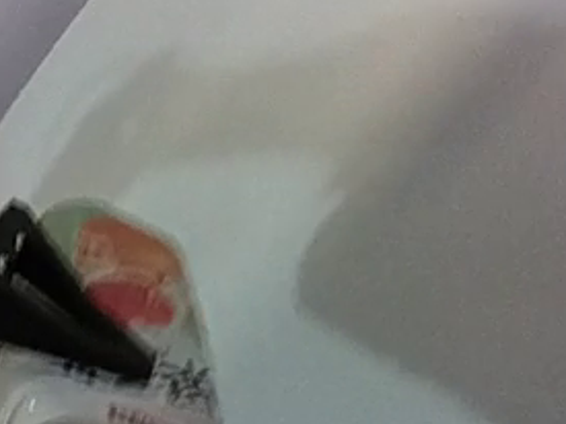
Distance of pixel column 486, row 215 relative to pixel column 492, row 346 in cm? 7.6
I'm trying to figure out if pixel column 486, row 215 or pixel column 307, row 252 is closer to the camera. Which? pixel column 486, row 215
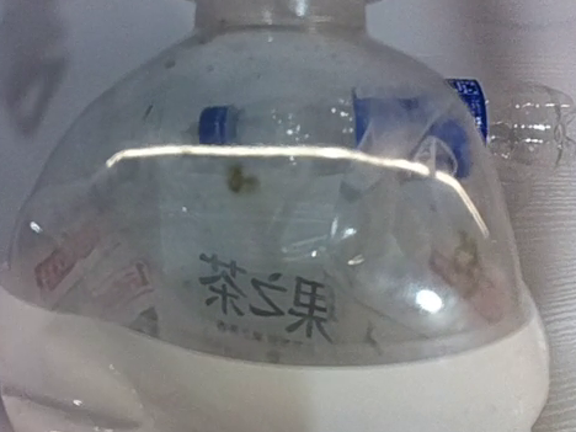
Distance of pixel column 128, row 69 relative to pixel column 491, row 10 in cm? 30.0
I'm trying to figure out if pixel column 491, row 10 or pixel column 5, row 80 is closer to the camera. Which? pixel column 491, row 10
